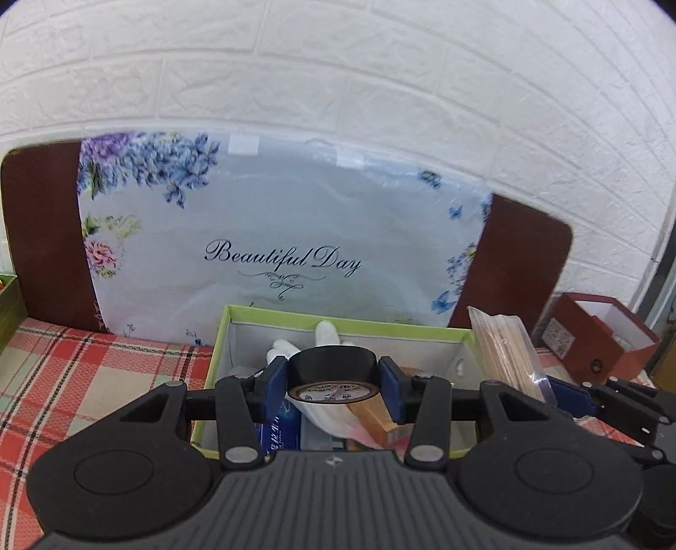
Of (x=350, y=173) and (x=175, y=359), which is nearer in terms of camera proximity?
(x=350, y=173)

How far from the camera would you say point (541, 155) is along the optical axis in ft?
1.114

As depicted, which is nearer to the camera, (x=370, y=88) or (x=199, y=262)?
(x=370, y=88)

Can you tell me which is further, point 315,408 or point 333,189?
point 333,189

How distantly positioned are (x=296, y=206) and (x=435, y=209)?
0.155m

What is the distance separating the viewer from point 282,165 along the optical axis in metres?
0.285

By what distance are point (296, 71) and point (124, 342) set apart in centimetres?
37.4

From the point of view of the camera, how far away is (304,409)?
0.273 metres

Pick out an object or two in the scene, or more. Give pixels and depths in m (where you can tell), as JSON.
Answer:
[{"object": "dark red box", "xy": [591, 334], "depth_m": 0.392}, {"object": "brown board", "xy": [519, 262], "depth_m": 0.397}, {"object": "red plaid cloth", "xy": [84, 372], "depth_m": 0.273}, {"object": "orange-tan carton", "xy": [376, 416], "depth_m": 0.249}, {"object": "blue packet", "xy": [276, 427]}, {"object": "green-rimmed open box", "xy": [338, 323], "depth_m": 0.319}]

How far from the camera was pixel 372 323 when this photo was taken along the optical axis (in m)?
0.324

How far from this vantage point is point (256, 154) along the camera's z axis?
27.5 cm

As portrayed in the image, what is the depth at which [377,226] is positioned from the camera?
1.095ft

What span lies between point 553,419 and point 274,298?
0.323 m

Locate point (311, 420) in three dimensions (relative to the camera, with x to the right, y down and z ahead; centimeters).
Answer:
(-2.0, 12.2, 26.8)

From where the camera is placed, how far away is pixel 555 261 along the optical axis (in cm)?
41.2

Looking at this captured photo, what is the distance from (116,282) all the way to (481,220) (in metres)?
0.448

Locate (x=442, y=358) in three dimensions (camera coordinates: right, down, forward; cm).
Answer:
(13.3, 8.8, 35.9)

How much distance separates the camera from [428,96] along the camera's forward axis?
0.943 ft
